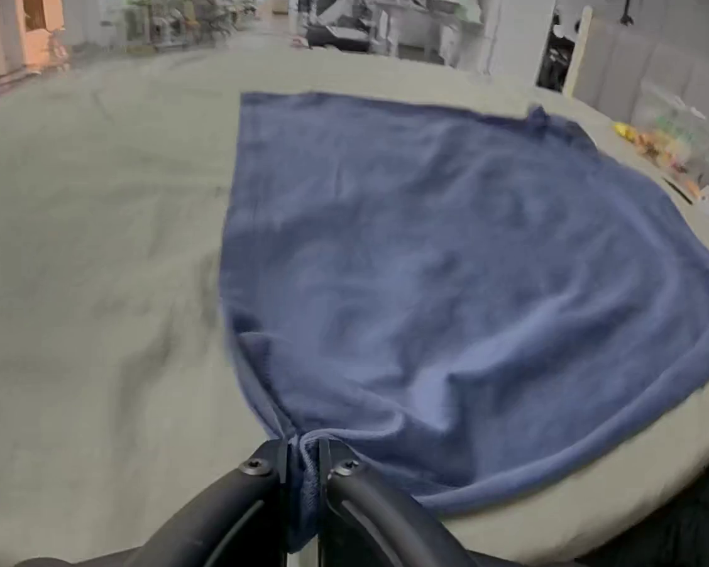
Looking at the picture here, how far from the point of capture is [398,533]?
0.209 feet

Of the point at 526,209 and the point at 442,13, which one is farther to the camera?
the point at 442,13

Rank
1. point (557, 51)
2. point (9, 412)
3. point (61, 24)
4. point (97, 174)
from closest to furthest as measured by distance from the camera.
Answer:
1. point (9, 412)
2. point (97, 174)
3. point (557, 51)
4. point (61, 24)

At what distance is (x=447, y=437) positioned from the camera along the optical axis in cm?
14.7

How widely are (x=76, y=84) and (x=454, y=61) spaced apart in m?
4.39

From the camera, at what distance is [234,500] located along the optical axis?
0.226 ft

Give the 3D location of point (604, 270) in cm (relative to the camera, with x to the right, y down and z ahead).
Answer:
(21.1, -1.1, 25.8)

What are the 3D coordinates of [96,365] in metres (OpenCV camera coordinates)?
(-0.126, 0.041, 0.142)

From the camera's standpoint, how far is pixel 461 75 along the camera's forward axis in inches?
35.62

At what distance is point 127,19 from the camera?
407.1cm

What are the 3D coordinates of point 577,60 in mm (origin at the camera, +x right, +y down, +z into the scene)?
(849, -804, 992)

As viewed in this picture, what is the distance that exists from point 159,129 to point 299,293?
1.015 ft

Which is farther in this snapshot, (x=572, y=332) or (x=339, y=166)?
(x=339, y=166)

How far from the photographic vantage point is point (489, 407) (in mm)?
163

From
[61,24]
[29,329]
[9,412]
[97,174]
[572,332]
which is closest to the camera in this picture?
[9,412]

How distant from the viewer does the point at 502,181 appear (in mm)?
340

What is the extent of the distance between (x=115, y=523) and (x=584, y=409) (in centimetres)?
23.5

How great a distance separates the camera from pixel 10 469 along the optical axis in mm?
93

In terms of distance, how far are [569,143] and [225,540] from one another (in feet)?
2.17

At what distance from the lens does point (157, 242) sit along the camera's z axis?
0.21 m

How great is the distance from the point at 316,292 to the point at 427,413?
89 millimetres

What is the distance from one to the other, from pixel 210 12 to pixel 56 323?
6.55 meters

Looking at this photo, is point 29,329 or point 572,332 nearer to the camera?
point 29,329
